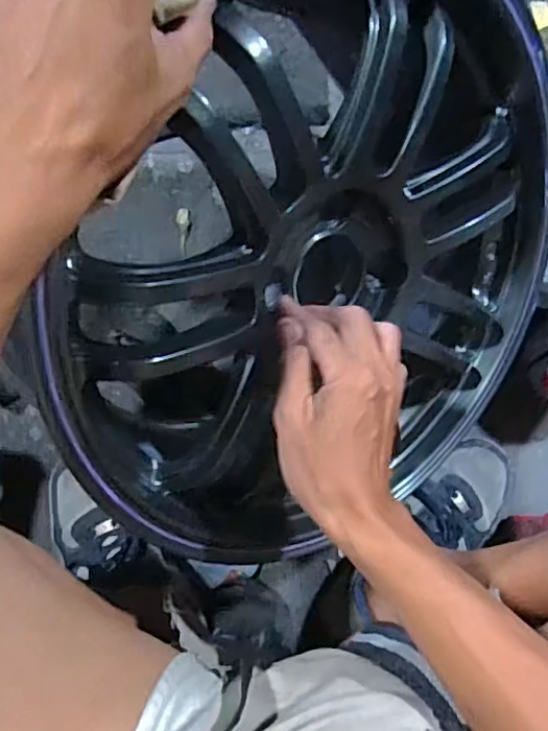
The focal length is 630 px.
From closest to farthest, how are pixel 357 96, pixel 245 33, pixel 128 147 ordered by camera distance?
1. pixel 128 147
2. pixel 245 33
3. pixel 357 96

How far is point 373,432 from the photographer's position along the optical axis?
371 mm

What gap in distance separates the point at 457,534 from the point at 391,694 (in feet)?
0.98

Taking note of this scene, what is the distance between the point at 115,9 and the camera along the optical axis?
25.0 centimetres

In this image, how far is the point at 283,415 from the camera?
0.39 meters

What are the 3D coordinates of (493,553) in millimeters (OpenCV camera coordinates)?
(191, 164, 529)

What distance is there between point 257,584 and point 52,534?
216 millimetres

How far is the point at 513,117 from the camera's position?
0.49 metres

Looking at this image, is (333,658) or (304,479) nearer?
(304,479)

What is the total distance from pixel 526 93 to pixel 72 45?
0.35 m

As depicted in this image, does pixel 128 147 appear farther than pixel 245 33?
No

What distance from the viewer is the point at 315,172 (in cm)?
40.2

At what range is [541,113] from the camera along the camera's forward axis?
0.48 metres

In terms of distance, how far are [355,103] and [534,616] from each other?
0.40 meters

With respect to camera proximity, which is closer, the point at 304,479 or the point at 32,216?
the point at 32,216

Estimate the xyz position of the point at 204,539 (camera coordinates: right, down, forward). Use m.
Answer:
(-0.049, 0.123, 0.442)

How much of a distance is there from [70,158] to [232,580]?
495mm

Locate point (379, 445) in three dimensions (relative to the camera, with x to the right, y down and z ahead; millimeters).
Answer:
(64, 48, 375)

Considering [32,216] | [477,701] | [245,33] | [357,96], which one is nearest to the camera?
[32,216]

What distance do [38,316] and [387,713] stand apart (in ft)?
0.94

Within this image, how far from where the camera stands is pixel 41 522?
66.8 cm

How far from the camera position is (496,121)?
1.586 feet

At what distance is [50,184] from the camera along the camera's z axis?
24.8 centimetres
